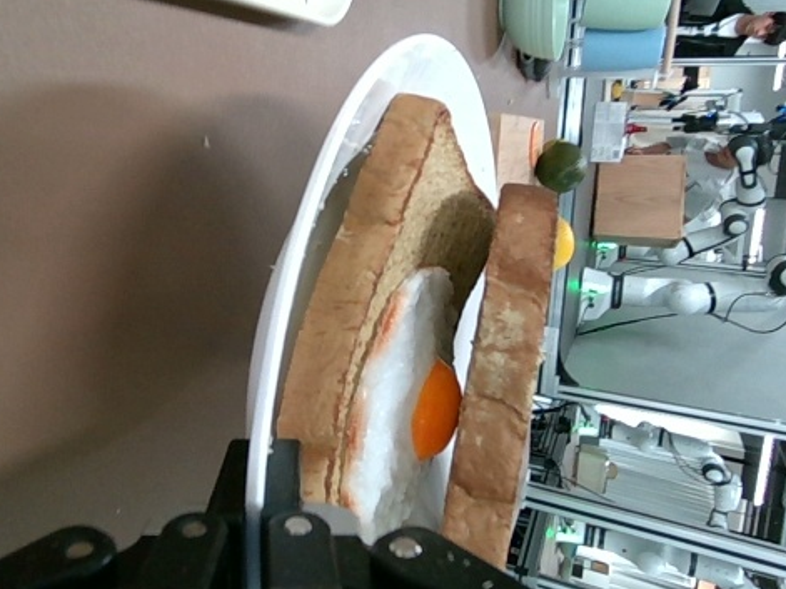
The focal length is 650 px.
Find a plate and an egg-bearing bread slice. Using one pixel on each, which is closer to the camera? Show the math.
Plate: pixel (424, 65), depth ≈ 20.9 cm
Egg-bearing bread slice: pixel (484, 493), depth ≈ 16.8 cm
Depths: 16.8 < 20.9
Closer to the camera: egg-bearing bread slice
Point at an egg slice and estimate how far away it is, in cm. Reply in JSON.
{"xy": [406, 404], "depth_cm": 19.0}
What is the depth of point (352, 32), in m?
0.34
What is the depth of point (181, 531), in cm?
11.6
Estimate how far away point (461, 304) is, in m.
0.22
